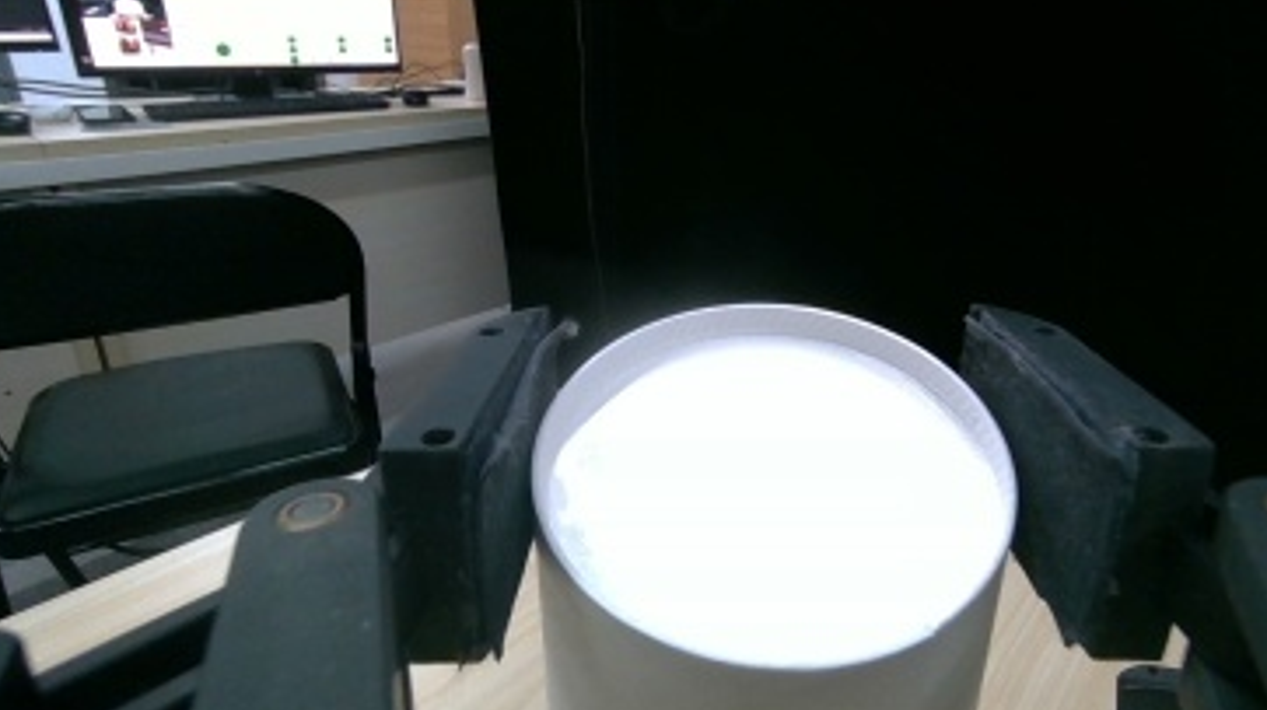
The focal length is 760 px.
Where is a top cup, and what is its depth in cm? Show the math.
Pixel: (775, 491)
Edge pixels: (540, 519), (1013, 519)
Size in pixels = 1013 - 540 = 473 px
Physical size ~ 4.9 cm
Distance = focal length * physical size / size in pixels = 760 * 4.9 / 473 = 7.9 cm
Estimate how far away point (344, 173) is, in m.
1.486
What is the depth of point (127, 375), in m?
1.107
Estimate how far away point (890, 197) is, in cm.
117.0
